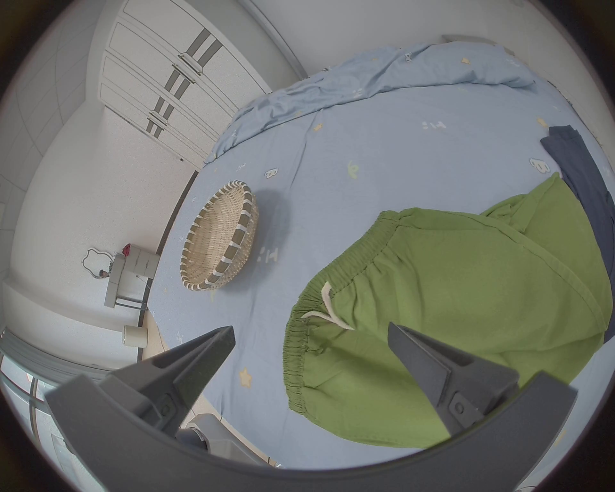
**Question:** Looking at this photo, what's the depth of pixel (x=431, y=114)?
**Answer:** About 247 mm

**Question:** What's the depth of pixel (x=236, y=186) in this frame?
**Answer:** About 372 mm

**Question:** How far does pixel (x=372, y=350) sit from pixel (x=195, y=307)?
**Answer:** About 455 mm

**Question:** Would you say pixel (x=227, y=134) sits under 1500 mm away from the camera? Reply YES or NO.
**Answer:** YES

**Question:** How far off is pixel (x=372, y=350) from whoever took this picture?
**Answer:** About 164 mm

**Question:** Measured from the camera, is pixel (x=195, y=307) farther than pixel (x=195, y=135)? Reply YES or NO.
**Answer:** NO

**Question:** How far away does pixel (x=290, y=331) sit from the point where this was shot?
**Answer:** About 196 mm

